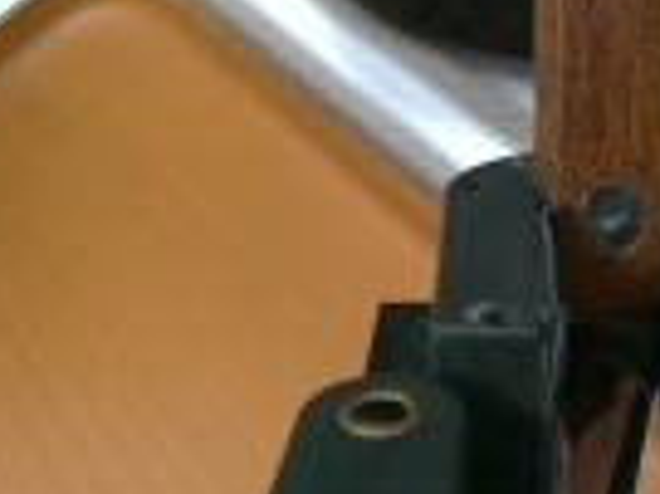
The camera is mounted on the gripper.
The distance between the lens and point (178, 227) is 280 mm.
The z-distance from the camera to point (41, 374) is 274 mm.
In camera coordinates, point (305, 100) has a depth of 272 mm.
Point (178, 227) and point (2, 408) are 59 mm apart.
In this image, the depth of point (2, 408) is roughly 274 mm.
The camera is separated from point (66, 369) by 273 mm.
